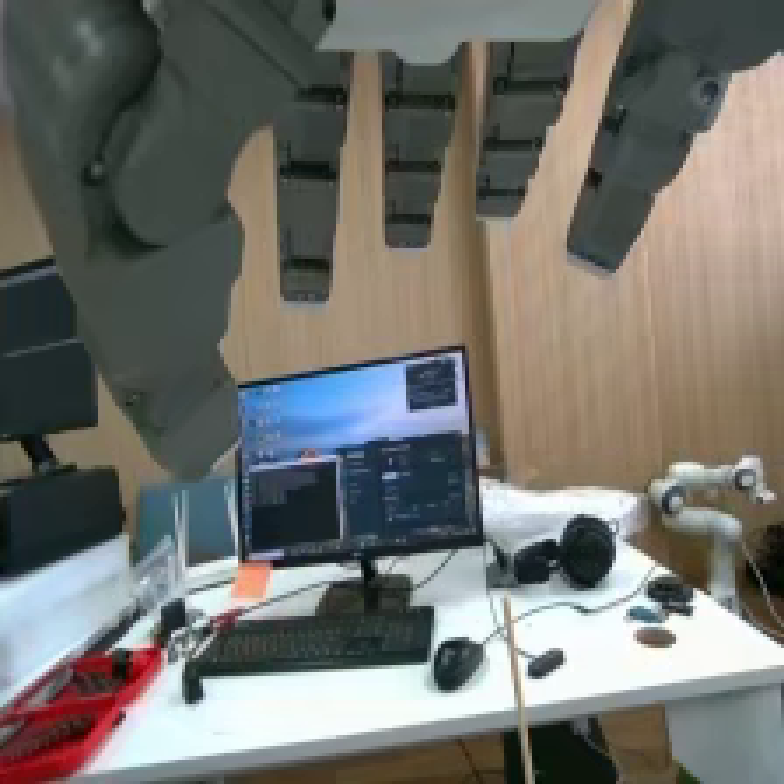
I'd like the real length of the monitor at pixel (372, 460), please. Report lengths in cm.
52.5

What's the depth to the monitor at pixel (372, 460) (cm)?
104.9

